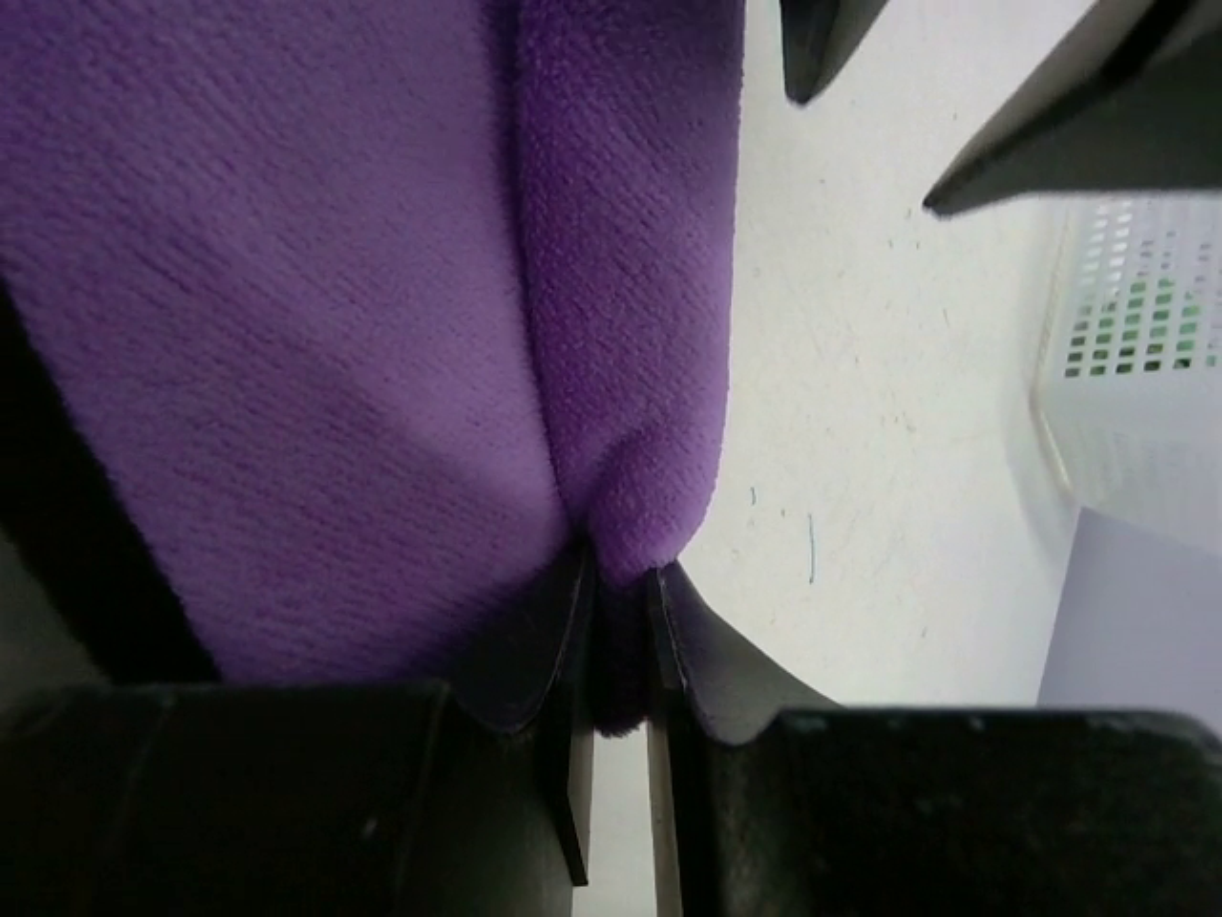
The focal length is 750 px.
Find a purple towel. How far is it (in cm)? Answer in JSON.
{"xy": [367, 276], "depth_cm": 10.1}
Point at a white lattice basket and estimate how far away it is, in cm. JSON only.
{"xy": [1131, 371], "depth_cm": 41.5}
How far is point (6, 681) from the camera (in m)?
0.085
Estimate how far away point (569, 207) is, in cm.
11.5
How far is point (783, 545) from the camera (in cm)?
23.2
